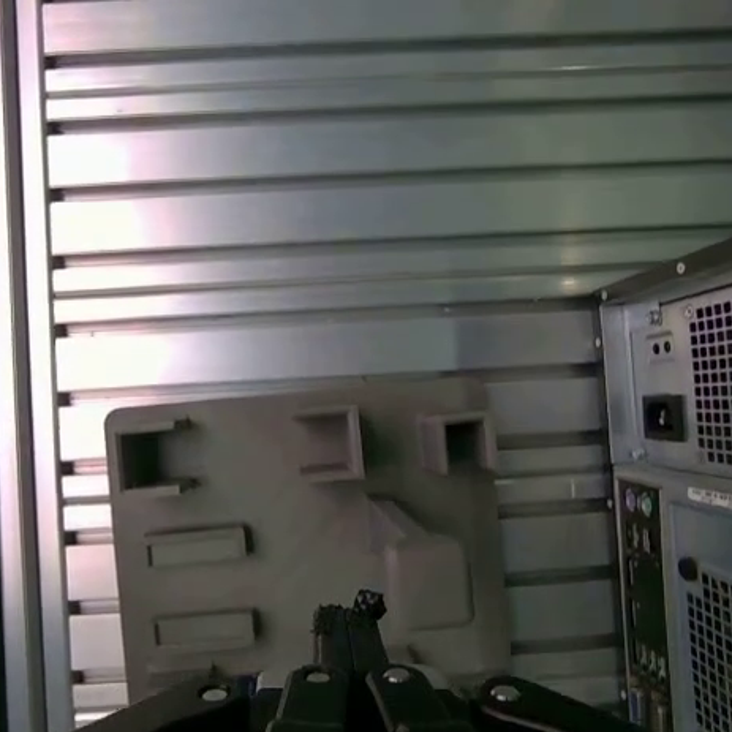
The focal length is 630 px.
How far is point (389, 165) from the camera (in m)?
0.366
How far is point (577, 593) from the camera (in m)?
0.362
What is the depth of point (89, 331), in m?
0.364
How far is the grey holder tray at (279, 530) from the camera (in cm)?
35.6
